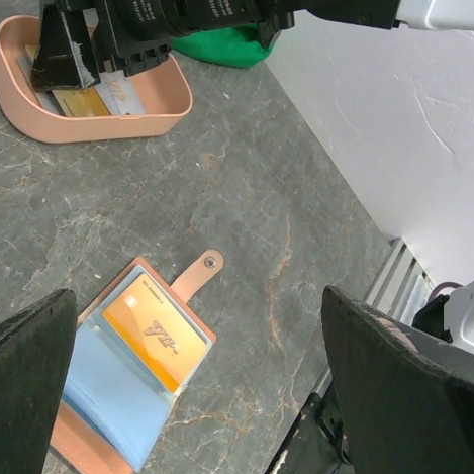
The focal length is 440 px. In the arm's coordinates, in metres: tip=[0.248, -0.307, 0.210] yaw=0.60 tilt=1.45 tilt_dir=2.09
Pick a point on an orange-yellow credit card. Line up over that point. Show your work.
Orange-yellow credit card: at (144, 317)
Where the gripper would land: (25, 399)
Error right in the picture: about 0.075 m
Error up in the picture: about 0.070 m
Picture right, in the arm's axes = (cos(yaw), sin(yaw)) = (cos(0.60), sin(0.60)) = (0.825, 0.565)
Picture up, in the arm's axes = (-sin(yaw), cos(yaw)) = (-0.565, 0.825)
Move = error right * picture right + error up * picture up = 0.075 * (0.825, 0.565) + 0.070 * (-0.565, 0.825) = (0.022, 0.100) m
Target = tip + move = (0.248, -0.307) + (0.022, 0.100) = (0.270, -0.207) m
Length of the move = sqrt(0.022^2 + 0.100^2) = 0.102 m
Lined up before moving (within 0.02 m)? 0.102 >= 0.02, so no
